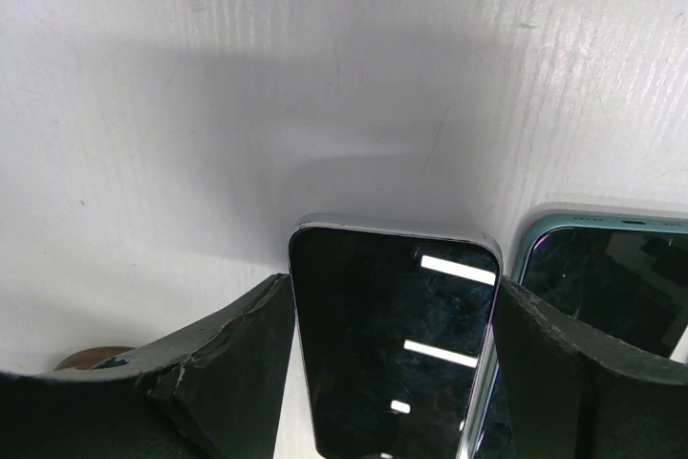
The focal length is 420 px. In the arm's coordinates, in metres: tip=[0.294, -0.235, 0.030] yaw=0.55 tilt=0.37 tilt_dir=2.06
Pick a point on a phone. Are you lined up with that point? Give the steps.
Phone: at (395, 279)
Spot straight below the gripper: (395, 284)
Error right in the picture: about 0.000 m
Error up in the picture: about 0.004 m
Picture right, in the arm's axes = (cos(yaw), sin(yaw)) = (cos(0.55), sin(0.55)) = (0.853, 0.523)
Picture up, in the arm's axes = (-sin(yaw), cos(yaw)) = (-0.523, 0.853)
Move = error right * picture right + error up * picture up = 0.000 * (0.853, 0.523) + 0.004 * (-0.523, 0.853) = (-0.002, 0.003) m
Goal = tip + move = (0.294, -0.235) + (-0.002, 0.003) = (0.292, -0.232) m
Distance to move = sqrt((-0.002)^2 + 0.003^2) = 0.004 m
Lined up (within 0.02 m)? 0.004 < 0.02, so yes
